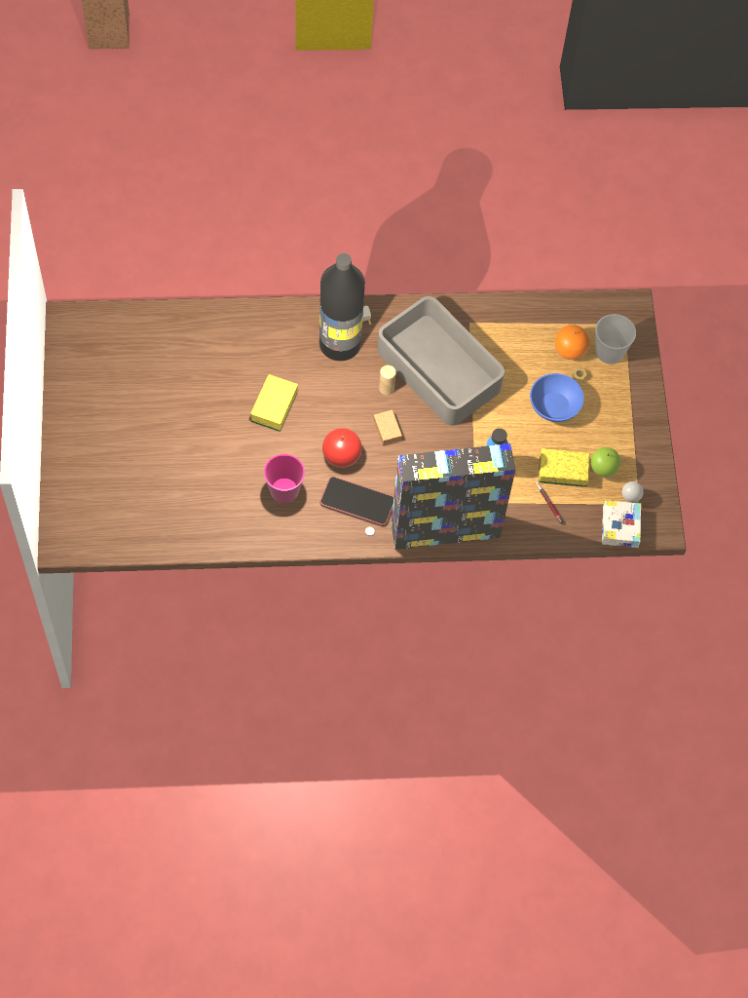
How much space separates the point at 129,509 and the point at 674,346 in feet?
5.293

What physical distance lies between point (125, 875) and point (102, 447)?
0.947 m

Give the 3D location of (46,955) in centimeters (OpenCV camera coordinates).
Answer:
(-69.1, 96.2, 400.1)

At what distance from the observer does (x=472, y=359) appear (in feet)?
12.970

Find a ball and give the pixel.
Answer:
(632,491)

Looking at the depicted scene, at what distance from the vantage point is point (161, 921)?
4.043 meters

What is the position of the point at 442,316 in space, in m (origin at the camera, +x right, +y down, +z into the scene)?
(0.143, -0.380, 3.947)

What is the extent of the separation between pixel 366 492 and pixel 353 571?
649mm

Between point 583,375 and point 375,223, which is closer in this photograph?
point 583,375

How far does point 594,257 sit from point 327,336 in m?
1.201

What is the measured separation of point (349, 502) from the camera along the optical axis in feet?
12.435

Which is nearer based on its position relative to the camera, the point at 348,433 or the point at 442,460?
the point at 442,460

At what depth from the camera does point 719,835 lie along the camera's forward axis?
4174 millimetres

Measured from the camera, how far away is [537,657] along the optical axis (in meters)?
4.345

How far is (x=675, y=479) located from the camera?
3.850 meters

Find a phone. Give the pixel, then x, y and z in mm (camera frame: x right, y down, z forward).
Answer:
(357, 501), at (-32, 5, 3792)

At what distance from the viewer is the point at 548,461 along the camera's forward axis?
3822mm

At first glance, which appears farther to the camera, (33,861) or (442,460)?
(33,861)

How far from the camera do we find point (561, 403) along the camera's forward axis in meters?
3.914
